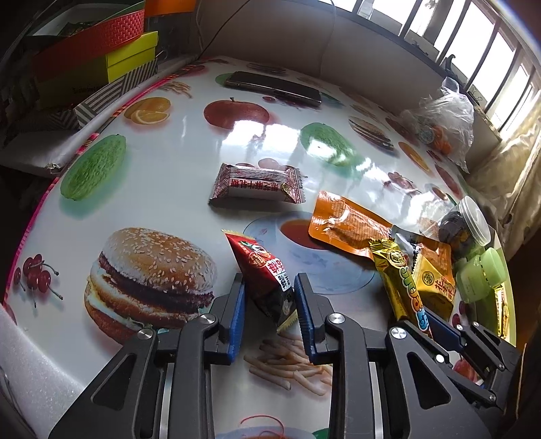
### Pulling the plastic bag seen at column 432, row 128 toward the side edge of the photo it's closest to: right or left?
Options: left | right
right

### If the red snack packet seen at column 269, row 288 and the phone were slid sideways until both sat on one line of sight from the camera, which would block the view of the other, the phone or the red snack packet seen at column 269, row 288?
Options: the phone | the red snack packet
the red snack packet

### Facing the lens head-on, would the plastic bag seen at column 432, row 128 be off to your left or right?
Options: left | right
left

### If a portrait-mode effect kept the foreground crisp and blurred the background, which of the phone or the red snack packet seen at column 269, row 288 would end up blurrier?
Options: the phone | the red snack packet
the phone

